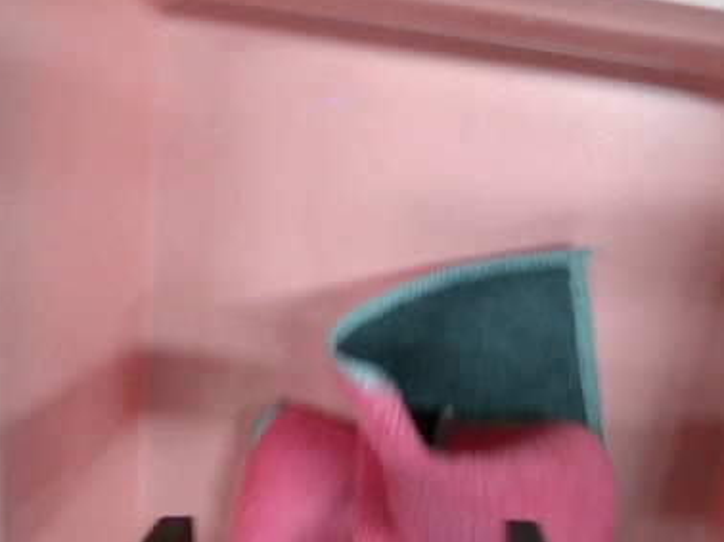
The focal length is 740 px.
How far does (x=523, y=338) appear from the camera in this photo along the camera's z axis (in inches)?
10.22

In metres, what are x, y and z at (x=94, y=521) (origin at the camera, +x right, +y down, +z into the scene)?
(-0.084, 0.079, 0.236)

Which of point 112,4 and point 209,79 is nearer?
point 112,4

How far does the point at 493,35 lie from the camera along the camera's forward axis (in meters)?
0.217

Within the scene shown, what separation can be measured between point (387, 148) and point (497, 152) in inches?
1.41

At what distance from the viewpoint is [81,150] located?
0.189 m

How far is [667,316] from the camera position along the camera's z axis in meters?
0.259

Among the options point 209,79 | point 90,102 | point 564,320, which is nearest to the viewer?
point 90,102

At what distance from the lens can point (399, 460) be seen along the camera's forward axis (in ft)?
0.660

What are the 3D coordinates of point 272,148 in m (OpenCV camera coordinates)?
(-0.028, -0.039, 0.242)

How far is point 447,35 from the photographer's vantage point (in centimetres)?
22.9

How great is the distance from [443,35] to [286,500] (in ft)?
0.536

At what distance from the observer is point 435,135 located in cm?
24.1

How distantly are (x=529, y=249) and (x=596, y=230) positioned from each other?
0.024m

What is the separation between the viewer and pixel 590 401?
26.6 cm

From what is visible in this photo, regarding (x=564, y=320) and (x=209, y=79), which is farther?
(x=564, y=320)

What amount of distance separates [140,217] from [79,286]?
4.5 cm

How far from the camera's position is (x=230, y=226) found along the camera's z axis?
249mm

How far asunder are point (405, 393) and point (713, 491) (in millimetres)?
129

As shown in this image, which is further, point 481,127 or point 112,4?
point 481,127

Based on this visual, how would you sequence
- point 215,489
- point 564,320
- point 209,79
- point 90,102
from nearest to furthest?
point 90,102 → point 209,79 → point 564,320 → point 215,489

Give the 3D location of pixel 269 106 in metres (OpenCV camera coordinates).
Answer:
(-0.029, -0.052, 0.238)

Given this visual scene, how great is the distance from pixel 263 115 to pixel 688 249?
0.152 m
